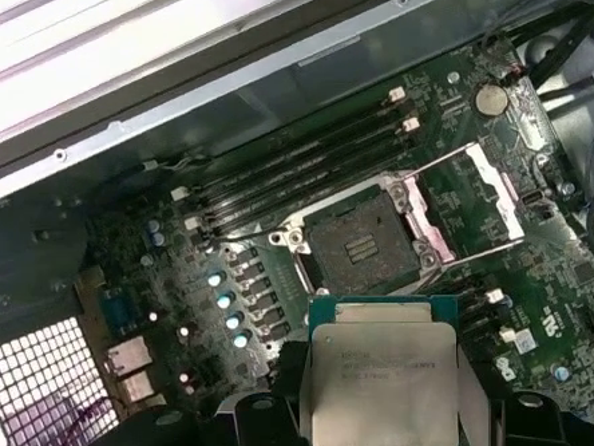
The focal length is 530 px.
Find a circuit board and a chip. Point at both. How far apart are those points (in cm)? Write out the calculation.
Circuit board: at (557, 328), depth ≈ 33.0 cm
Chip: at (363, 253), depth ≈ 33.3 cm
Difference in the image plane ≈ 13.0 cm
Depth difference = 33.3 − 33.0 = 0.3 cm
Straight-line distance = √(difference in the image plane² + depth difference²) = √(13.0² + 0.3²) = 13.0 cm
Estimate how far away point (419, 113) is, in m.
0.34
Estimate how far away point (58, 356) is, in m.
0.27
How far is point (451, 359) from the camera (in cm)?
15.5
